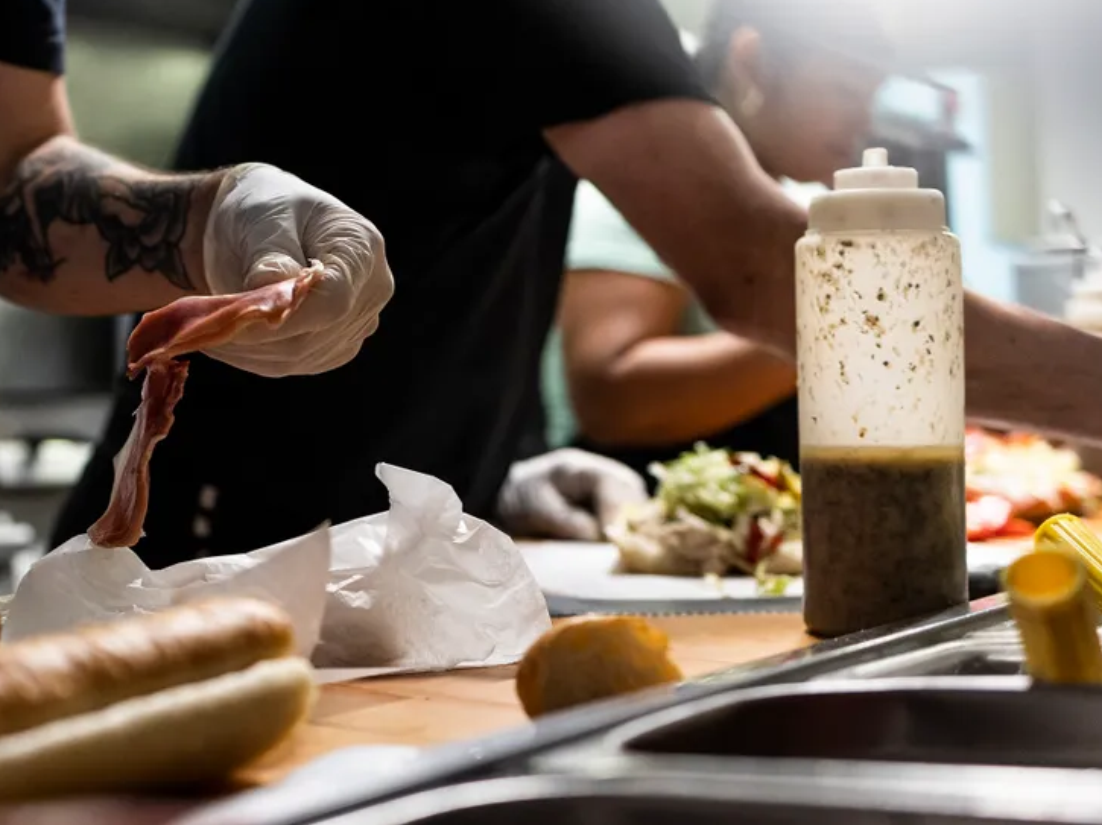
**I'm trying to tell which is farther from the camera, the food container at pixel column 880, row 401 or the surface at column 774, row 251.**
the surface at column 774, row 251

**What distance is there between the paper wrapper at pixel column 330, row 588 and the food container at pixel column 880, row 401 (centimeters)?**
~26.5 cm

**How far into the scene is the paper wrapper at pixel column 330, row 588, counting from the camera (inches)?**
~40.5 in

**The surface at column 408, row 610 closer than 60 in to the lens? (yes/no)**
yes

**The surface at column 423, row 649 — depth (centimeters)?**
~102.1 cm

